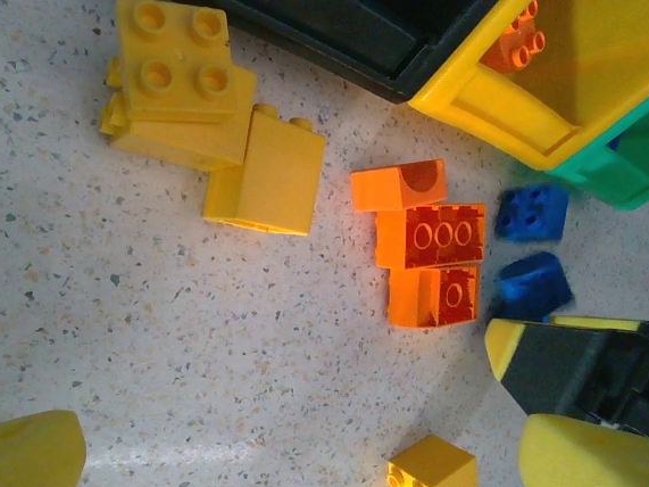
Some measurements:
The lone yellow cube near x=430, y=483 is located 17.6cm from the end effector's fingertips.
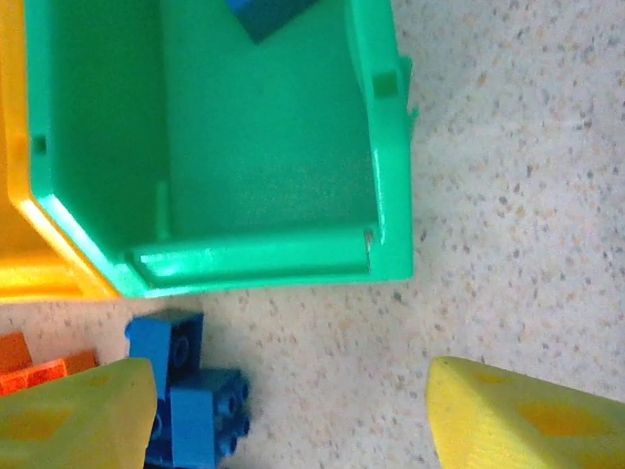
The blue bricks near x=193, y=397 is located 10.0cm from the end effector's fingertips.
